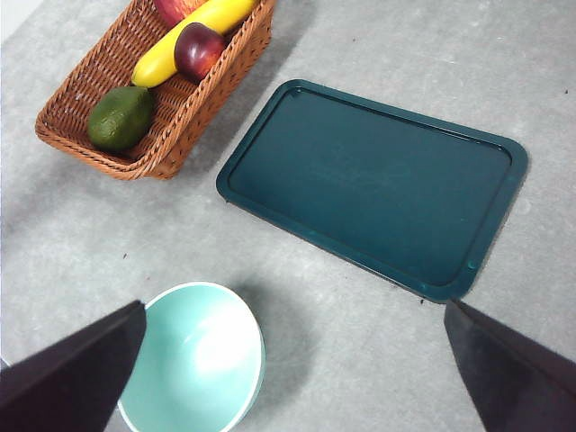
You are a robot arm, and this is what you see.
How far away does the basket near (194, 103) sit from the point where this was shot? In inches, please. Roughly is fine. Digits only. 16
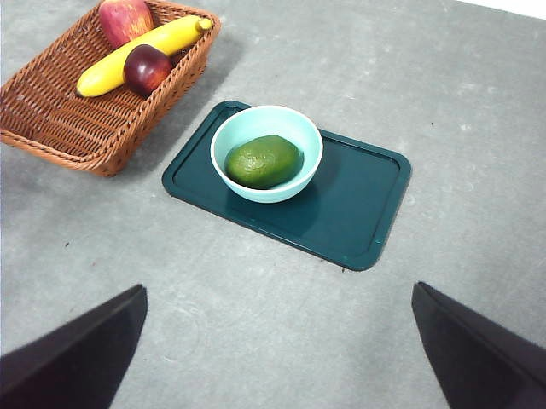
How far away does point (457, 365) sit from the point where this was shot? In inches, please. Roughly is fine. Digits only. 4
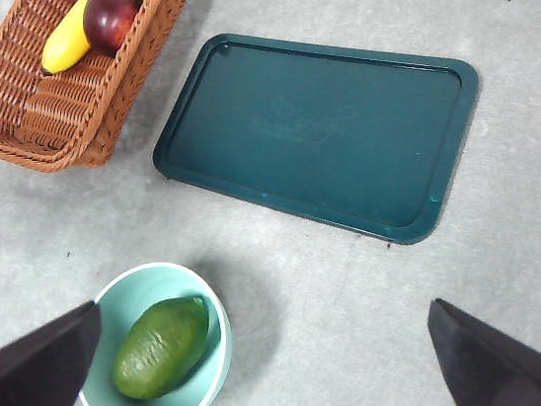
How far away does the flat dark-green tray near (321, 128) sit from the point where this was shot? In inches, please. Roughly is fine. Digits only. 16
